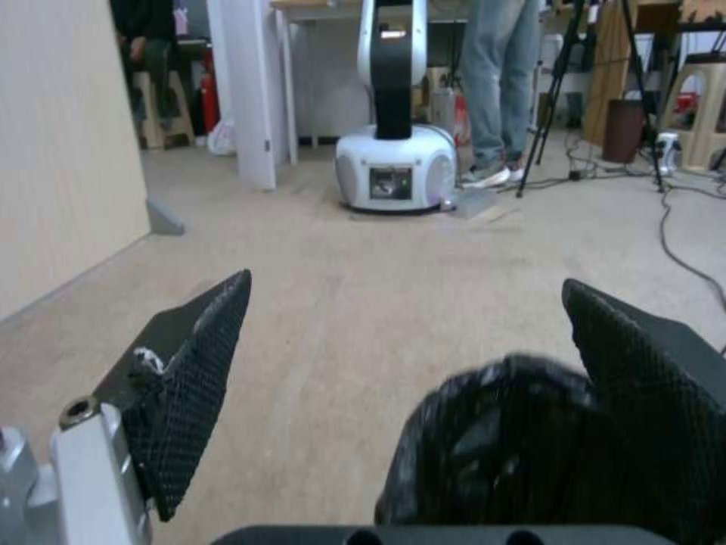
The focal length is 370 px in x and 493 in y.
Prompt: Do you think the bin located at x=491, y=447 or pixel x=524, y=294 is closer to the camera?
A) the bin located at x=491, y=447
B) pixel x=524, y=294
Response: A

Prompt: Work out how far pixel x=233, y=237 is from the camera's viewpoint.
A) 275.6cm
B) 191.4cm
C) 133.0cm
D) 92.4cm
Response: C

Prompt: Calculate the distance from pixel x=185, y=272 to the bin located at x=491, y=447.
A) 102.9cm
B) 23.7cm
C) 49.4cm
Response: A

Prompt: Depth of pixel x=510, y=38 from the viewer?
A) 445.8cm
B) 226.7cm
C) 161.6cm
D) 317.9cm
Response: C

